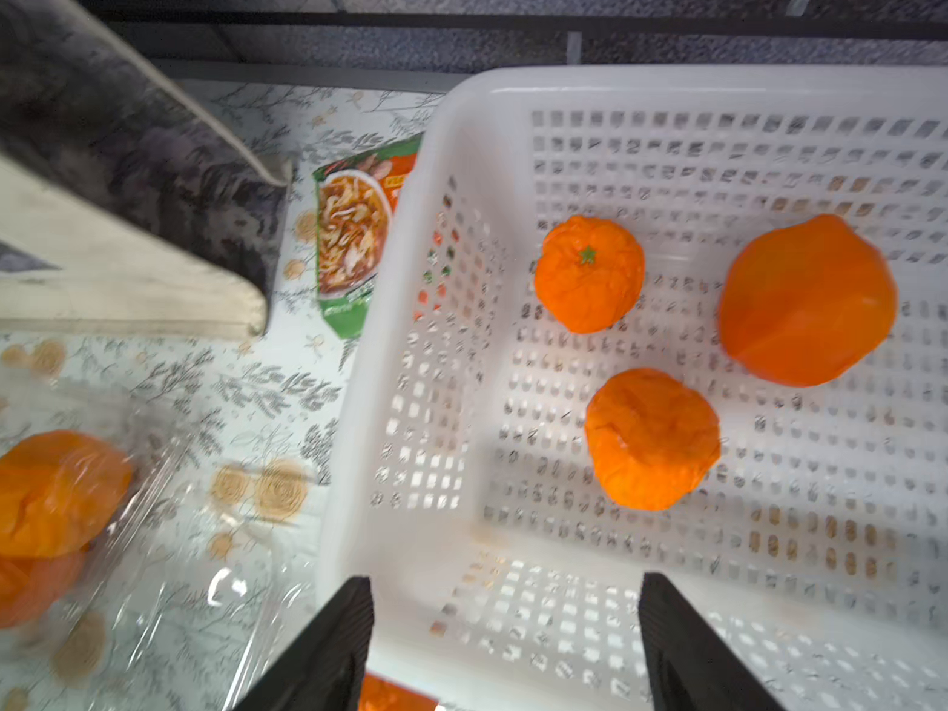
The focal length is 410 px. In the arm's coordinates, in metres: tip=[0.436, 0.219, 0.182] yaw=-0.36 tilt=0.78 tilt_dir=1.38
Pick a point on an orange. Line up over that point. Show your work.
Orange: at (654, 427)
Spot straight below the gripper: (547, 540)
Gap right in the picture ≈ 0.057 m
Gap up in the picture ≈ 0.053 m
Picture right, in the arm's axes = (cos(yaw), sin(yaw)) = (cos(-0.36), sin(-0.36)) = (0.936, -0.352)
Picture up, in the arm's axes = (-sin(yaw), cos(yaw)) = (0.352, 0.936)
Move = gap right × picture right + gap up × picture up = 0.057 × (0.936, -0.352) + 0.053 × (0.352, 0.936) = (0.072, 0.030) m
Target = tip + move = (0.436, 0.219) + (0.072, 0.030) = (0.508, 0.249) m
Distance to move = √(0.072² + 0.030²) = 0.078 m
Lined up before moving (within 0.02 m)? 0.078 ≥ 0.02, so no
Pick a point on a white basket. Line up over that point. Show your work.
White basket: at (867, 546)
Spot straight below the gripper: (547, 540)
Gap right in the picture ≈ 0.174 m
Gap up in the picture ≈ -0.001 m
Picture right, in the arm's axes = (cos(yaw), sin(yaw)) = (cos(-0.36), sin(-0.36)) = (0.936, -0.352)
Picture up, in the arm's axes = (-sin(yaw), cos(yaw)) = (0.352, 0.936)
Move = gap right × picture right + gap up × picture up = 0.174 × (0.936, -0.352) + (-0.001) × (0.352, 0.936) = (0.163, -0.062) m
Target = tip + move = (0.436, 0.219) + (0.163, -0.062) = (0.599, 0.157) m
Distance to move = √(0.163² + (-0.062)²) = 0.174 m
Lined up before moving (within 0.02 m)? 0.174 ≥ 0.02, so no
